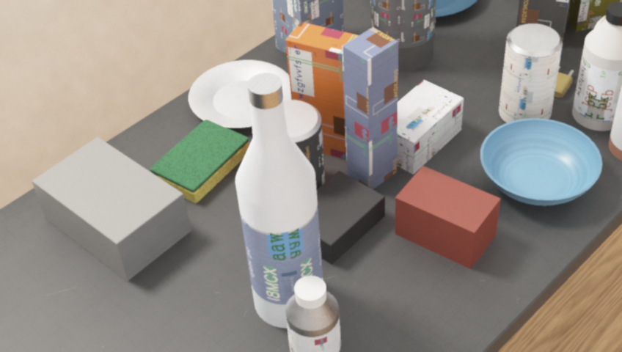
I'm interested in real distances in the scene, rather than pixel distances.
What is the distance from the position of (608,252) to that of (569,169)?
789 mm

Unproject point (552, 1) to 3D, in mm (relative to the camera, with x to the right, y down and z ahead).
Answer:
(327, -236, 1265)

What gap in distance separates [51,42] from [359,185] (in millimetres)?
591

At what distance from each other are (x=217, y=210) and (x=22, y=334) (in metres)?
0.263

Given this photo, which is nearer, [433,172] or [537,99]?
[433,172]

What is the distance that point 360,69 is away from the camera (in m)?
1.010

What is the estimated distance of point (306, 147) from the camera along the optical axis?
105.5 centimetres

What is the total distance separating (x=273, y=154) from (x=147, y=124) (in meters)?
0.441

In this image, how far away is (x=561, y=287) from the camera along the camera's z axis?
1.795 metres

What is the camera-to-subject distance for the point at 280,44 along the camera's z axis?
1.331 metres

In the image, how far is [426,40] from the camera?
127.1cm

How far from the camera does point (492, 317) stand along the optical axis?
3.239ft

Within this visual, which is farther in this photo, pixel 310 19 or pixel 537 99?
pixel 310 19

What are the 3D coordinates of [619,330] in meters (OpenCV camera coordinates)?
(0.566, 0.283, 1.718)

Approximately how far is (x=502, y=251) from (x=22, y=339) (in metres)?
0.534

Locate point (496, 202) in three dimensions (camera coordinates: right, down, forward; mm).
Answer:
(203, 28, 1024)

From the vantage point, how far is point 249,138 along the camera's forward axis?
1212 millimetres

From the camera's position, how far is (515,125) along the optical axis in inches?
45.27

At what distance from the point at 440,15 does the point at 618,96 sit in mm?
309

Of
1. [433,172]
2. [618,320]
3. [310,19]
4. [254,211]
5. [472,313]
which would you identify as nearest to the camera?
[254,211]

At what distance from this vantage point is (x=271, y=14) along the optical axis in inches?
69.03

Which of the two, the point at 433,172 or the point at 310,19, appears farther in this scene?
the point at 310,19

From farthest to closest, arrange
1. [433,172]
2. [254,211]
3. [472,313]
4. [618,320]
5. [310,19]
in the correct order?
[618,320] → [310,19] → [433,172] → [472,313] → [254,211]
